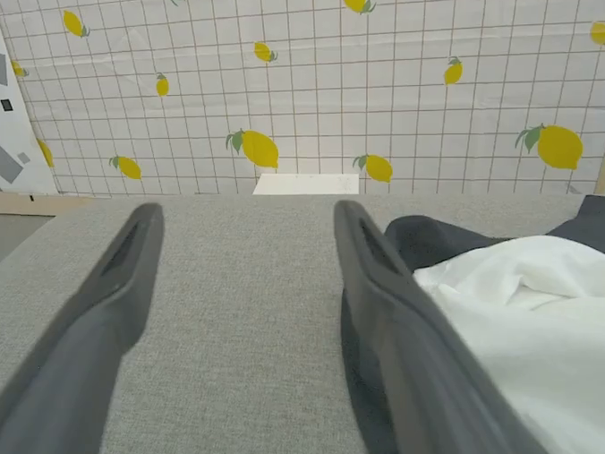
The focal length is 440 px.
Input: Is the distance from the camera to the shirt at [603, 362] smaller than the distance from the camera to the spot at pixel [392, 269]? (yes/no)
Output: no
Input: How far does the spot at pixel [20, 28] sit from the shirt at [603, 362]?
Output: 45.3 inches
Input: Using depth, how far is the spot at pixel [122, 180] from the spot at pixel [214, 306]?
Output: 34.9 inches
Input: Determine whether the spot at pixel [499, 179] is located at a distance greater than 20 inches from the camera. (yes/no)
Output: yes
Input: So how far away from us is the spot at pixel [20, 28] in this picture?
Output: 35.0 inches
